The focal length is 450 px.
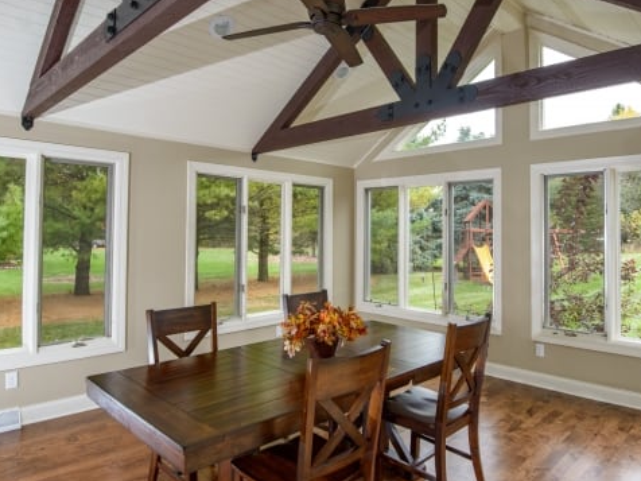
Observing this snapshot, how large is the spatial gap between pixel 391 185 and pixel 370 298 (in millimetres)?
1533

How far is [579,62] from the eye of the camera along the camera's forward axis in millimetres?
2530

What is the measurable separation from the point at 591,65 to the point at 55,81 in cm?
323

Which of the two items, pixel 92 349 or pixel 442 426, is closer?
pixel 442 426

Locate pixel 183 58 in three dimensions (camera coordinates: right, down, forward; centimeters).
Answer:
(-112, -150, 373)

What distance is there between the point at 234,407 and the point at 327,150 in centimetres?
406

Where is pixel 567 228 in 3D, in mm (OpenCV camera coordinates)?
(2410, -122, 4332)

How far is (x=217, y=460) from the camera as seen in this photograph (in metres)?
1.75

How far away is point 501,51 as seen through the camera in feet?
15.2

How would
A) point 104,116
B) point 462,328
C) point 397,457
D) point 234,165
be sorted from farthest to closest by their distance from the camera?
point 234,165, point 104,116, point 397,457, point 462,328

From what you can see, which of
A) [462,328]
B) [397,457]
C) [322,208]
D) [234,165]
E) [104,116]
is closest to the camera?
[462,328]

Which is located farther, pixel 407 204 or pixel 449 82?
pixel 407 204

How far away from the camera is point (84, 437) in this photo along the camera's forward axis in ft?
11.3

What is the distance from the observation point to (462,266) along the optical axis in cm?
516

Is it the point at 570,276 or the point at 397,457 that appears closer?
the point at 397,457

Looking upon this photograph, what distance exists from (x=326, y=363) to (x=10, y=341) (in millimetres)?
3197

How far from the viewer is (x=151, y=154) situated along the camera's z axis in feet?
14.2

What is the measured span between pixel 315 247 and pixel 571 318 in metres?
3.03

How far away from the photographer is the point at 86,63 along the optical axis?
247 centimetres

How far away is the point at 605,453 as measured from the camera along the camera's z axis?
306cm

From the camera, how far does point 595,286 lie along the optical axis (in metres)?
4.18

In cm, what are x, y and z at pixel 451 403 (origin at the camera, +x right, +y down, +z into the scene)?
(71, 87, 246)

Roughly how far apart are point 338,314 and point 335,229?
11.9 feet
